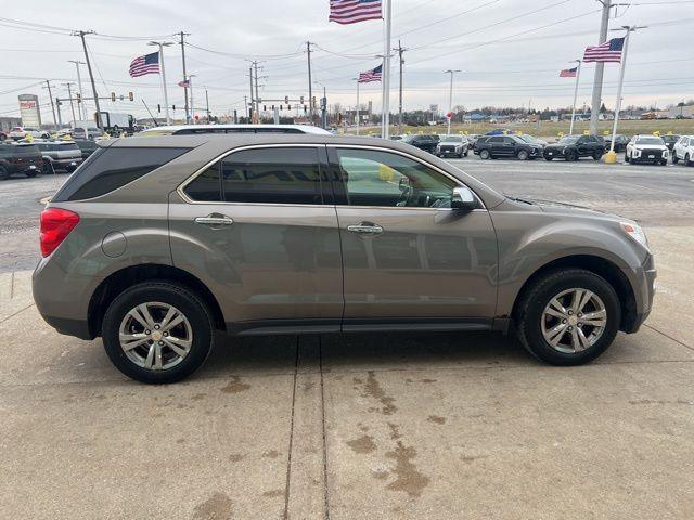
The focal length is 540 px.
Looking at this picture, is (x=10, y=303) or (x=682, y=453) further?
(x=10, y=303)

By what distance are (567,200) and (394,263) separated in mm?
12100

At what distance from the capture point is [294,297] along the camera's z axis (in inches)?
149

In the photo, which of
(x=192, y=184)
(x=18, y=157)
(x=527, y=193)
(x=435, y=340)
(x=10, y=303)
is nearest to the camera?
(x=192, y=184)

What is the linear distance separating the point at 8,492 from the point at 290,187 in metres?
2.39

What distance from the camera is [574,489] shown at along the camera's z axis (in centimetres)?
269

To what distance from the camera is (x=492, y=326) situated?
13.2 ft

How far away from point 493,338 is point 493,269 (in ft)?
3.55

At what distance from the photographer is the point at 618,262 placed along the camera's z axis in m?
3.96

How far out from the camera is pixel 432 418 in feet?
11.0

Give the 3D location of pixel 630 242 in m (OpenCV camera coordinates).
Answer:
(2.14, -0.13, 4.05)

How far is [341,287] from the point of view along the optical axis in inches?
150

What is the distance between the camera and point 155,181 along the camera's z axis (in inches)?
146

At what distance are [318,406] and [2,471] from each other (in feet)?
5.87

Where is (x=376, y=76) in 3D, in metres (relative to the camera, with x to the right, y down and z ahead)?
(1.75, -10.79, 31.52)

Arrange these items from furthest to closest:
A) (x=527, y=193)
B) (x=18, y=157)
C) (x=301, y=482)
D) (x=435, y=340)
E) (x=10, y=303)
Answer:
(x=18, y=157)
(x=527, y=193)
(x=10, y=303)
(x=435, y=340)
(x=301, y=482)

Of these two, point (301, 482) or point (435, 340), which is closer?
point (301, 482)

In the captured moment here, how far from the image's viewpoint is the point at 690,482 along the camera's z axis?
107 inches

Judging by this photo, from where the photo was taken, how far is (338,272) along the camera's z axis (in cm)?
377

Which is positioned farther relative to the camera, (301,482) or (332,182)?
(332,182)

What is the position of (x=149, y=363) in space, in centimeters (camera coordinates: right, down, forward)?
(-140, 73, 380)

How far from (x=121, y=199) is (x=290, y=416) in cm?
186

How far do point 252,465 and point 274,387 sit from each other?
91cm
